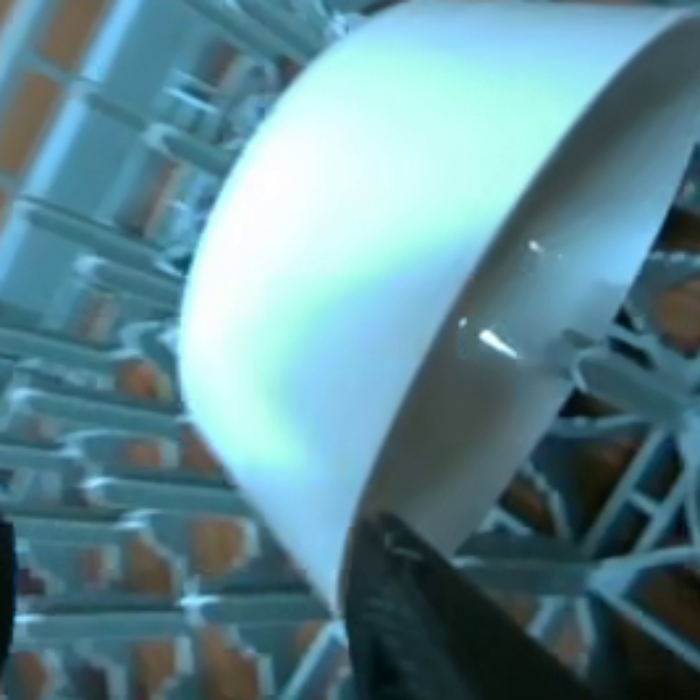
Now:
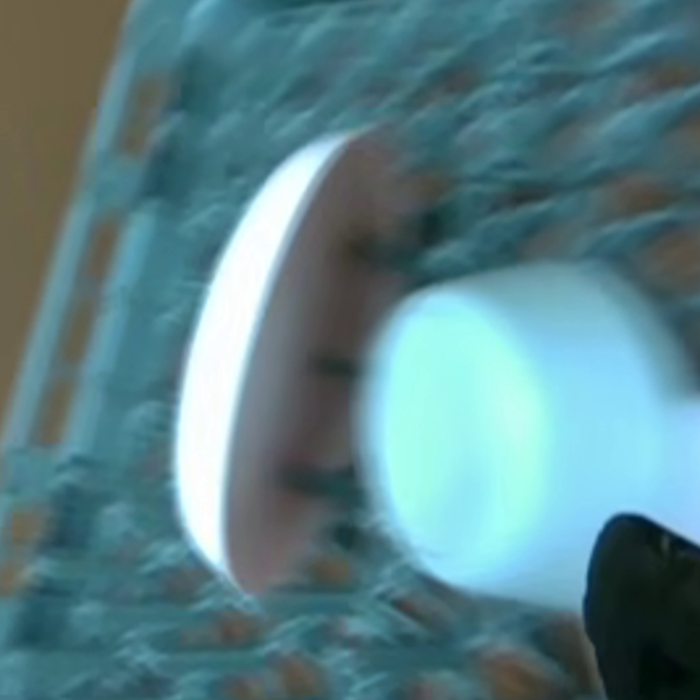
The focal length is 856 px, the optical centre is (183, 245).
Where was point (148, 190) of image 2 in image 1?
out of view
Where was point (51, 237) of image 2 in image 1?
out of view
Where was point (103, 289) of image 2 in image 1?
[66, 77]
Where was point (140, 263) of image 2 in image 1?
[124, 52]
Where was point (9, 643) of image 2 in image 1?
out of view
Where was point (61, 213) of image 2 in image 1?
out of view
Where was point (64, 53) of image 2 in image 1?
out of view
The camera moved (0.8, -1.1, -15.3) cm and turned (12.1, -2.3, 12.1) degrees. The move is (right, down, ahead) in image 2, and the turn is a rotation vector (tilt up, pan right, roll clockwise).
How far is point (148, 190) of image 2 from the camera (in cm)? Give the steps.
In image 1: out of view, so can't triangulate
Depth ≈ 54.8 cm
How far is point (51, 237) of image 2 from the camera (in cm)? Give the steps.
In image 1: out of view, so can't triangulate
Depth ≈ 62.8 cm
